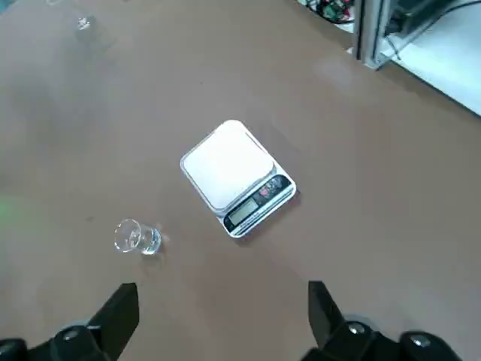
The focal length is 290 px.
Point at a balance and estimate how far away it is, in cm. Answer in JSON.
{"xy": [237, 178], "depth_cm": 52.8}
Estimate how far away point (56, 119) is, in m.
0.80
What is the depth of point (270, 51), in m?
0.66
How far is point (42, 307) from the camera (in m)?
0.60
